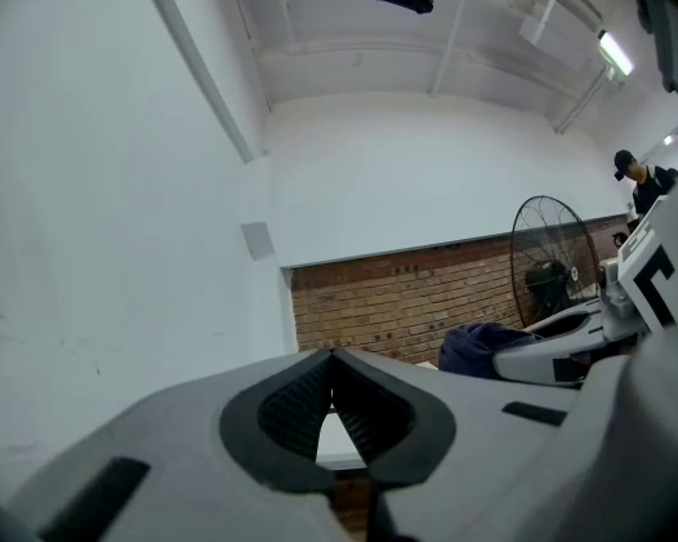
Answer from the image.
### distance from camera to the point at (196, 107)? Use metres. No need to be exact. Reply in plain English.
In this image, the depth of the point at (196, 107) is roughly 0.56 m.

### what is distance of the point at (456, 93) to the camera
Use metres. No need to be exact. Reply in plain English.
Along the camera's viewing axis, the point at (456, 93) is 1.49 m out.

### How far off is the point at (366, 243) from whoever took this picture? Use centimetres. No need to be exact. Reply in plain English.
The distance from the camera to the point at (366, 243) is 118 cm.

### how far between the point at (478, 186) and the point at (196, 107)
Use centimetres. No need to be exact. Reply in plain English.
The actual distance between the point at (478, 186) and the point at (196, 107) is close to 186 cm.

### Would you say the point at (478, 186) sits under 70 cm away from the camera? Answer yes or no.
no

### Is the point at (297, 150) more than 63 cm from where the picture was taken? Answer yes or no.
yes

